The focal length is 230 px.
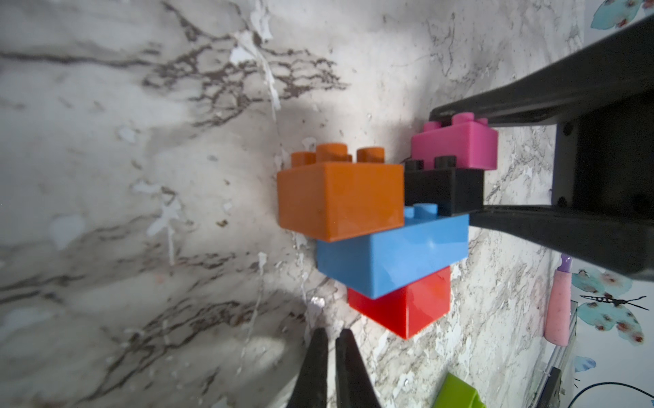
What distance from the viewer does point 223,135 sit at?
0.239 feet

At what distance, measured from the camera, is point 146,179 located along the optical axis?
2.45 inches

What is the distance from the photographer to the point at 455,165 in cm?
9.1

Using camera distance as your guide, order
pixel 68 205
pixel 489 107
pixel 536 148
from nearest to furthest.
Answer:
pixel 68 205, pixel 489 107, pixel 536 148

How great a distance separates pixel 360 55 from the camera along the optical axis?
104mm

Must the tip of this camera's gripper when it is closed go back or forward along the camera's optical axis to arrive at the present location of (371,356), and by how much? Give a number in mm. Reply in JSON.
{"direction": "forward", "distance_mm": 25}

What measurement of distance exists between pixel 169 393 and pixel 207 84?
88 millimetres

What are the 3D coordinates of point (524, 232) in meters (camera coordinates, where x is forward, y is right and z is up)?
(0.097, 0.082, -0.010)

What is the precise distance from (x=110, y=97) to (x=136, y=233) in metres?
0.03

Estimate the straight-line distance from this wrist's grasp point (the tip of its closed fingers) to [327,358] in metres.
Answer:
0.02

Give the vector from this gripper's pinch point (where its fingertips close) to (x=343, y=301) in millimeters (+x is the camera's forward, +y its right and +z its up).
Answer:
(11, 6, 10)

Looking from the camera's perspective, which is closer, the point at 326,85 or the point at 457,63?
the point at 326,85

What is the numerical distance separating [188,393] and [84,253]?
49mm

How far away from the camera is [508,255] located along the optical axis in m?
0.23

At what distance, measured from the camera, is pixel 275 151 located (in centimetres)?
8.3

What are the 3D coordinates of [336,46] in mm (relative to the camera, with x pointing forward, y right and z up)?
(96, 3, 63)

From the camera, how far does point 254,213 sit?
80 millimetres

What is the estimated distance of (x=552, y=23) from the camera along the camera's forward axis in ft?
0.91

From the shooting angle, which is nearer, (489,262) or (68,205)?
(68,205)

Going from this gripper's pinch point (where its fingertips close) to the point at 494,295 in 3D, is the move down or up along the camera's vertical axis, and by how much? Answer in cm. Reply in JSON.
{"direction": "down", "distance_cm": 2.8}

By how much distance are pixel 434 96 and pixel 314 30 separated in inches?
3.37

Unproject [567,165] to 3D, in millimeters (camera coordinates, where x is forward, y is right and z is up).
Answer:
(113, 117, 20)

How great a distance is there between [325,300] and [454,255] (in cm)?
5.5

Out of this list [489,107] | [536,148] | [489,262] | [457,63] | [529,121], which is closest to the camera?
[489,107]

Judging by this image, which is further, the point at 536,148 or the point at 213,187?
the point at 536,148

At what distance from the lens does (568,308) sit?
33.3 centimetres

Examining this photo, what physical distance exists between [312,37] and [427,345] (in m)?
0.18
